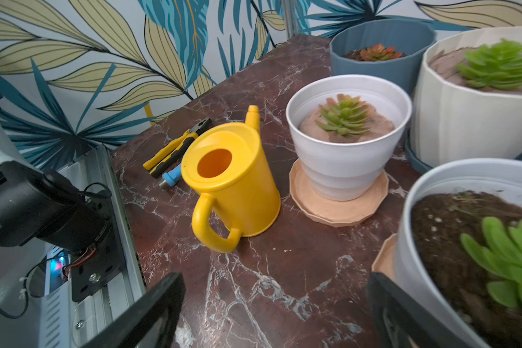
What is the lateral distance, with direction, from the gripper tips to the soil near column 447, row 215 in mm? A rough figure will do.
137 mm to the right
How far to the side of the end effector does the yellow watering can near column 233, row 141 lie in mm? A rough figure will do.
48 mm to the left
by how far is the green succulent near column 345, row 115 above or below the gripper axis in the wrist cam image
(Unit: mm) A rough figure will do.
42 mm up
